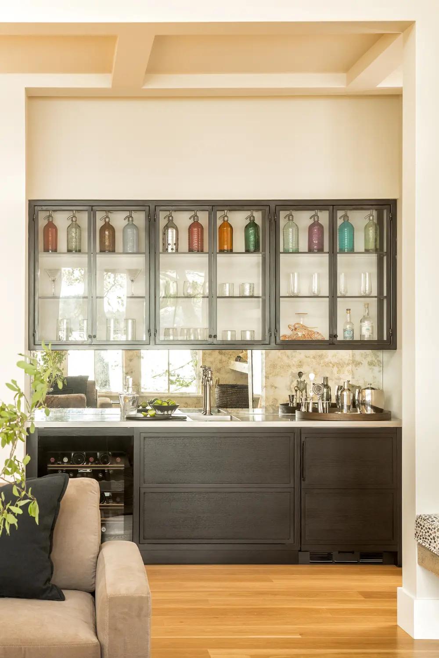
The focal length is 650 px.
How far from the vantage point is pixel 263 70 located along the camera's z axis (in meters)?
4.50

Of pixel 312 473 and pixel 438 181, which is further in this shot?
pixel 312 473

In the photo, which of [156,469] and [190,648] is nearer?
[190,648]

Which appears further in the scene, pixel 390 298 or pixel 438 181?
pixel 390 298

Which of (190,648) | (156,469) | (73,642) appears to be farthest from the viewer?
(156,469)

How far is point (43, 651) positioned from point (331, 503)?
2725 millimetres

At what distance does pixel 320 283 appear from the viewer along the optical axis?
4.80m

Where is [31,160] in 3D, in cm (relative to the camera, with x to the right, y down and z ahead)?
(-139, -124, 480)

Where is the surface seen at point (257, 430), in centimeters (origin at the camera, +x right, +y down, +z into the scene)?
(26, 70, 449)

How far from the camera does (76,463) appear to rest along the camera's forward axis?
178 inches

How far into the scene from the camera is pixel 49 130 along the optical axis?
482 cm

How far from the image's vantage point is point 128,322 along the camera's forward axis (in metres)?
4.72

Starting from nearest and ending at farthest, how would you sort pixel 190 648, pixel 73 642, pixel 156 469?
pixel 73 642, pixel 190 648, pixel 156 469

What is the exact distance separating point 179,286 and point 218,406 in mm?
988

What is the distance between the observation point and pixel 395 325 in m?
4.77

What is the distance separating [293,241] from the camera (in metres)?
4.78

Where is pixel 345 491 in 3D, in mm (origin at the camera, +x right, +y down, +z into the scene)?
(867, 1114, 4477)

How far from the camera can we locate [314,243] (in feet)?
15.7

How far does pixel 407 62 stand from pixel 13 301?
2.91 m

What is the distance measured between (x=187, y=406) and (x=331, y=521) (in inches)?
53.9

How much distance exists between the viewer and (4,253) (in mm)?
4504

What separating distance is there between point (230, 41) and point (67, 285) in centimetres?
200

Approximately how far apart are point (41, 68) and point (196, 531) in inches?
131
